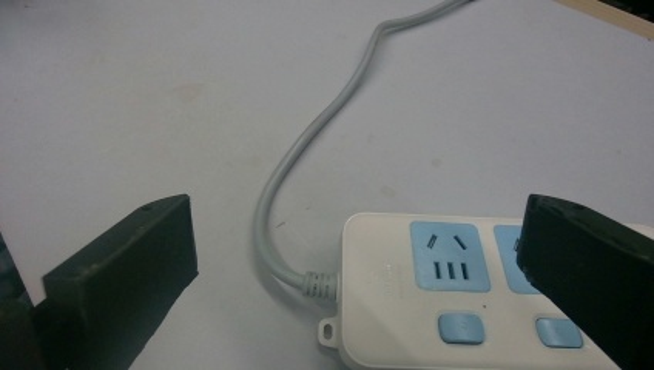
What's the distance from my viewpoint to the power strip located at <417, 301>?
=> About 14.7 cm
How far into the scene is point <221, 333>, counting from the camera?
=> About 16.3 cm
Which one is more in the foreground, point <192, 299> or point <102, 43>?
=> Point <192, 299>
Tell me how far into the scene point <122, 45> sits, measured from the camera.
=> About 28.7 cm
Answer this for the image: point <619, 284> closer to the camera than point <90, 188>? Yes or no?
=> Yes
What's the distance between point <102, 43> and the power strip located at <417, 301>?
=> About 32.4 cm
